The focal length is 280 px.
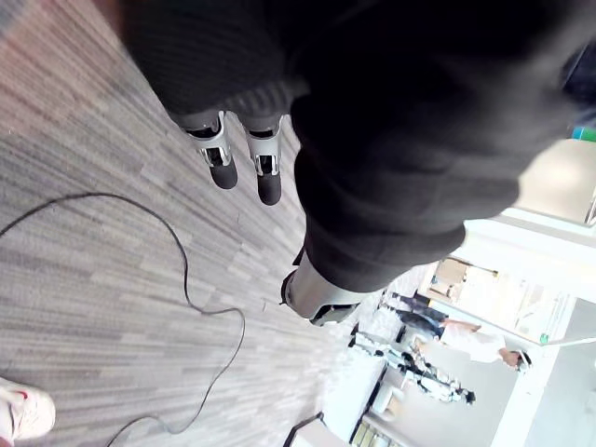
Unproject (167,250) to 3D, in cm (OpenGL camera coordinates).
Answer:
(-39.5, -4.7, -80.0)

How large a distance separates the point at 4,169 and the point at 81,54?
0.26 m

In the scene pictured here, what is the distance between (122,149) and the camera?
633 mm

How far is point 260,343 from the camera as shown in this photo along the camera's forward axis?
139.9 centimetres

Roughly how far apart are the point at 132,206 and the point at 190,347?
56.9cm

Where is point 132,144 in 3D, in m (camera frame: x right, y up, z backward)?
(-0.398, 0.203, -0.645)

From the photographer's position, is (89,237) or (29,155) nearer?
(29,155)

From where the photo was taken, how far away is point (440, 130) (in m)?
0.06

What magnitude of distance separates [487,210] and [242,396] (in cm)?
164.0

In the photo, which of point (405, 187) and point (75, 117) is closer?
point (405, 187)

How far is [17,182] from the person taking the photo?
1.706ft

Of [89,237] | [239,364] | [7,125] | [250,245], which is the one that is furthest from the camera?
[239,364]

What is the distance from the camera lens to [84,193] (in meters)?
0.61

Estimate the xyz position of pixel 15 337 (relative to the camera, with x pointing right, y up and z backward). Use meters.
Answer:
(-0.611, -0.218, -0.584)

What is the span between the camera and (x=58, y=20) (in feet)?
1.60

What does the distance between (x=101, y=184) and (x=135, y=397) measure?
680 millimetres

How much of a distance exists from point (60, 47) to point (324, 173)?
0.70m

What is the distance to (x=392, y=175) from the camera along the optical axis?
63 mm

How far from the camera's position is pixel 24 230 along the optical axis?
54.9 cm

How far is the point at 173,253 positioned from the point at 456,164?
87.2cm

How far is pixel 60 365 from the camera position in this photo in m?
0.68

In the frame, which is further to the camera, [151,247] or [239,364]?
[239,364]

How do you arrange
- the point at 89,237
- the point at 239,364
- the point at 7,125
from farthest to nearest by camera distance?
1. the point at 239,364
2. the point at 89,237
3. the point at 7,125
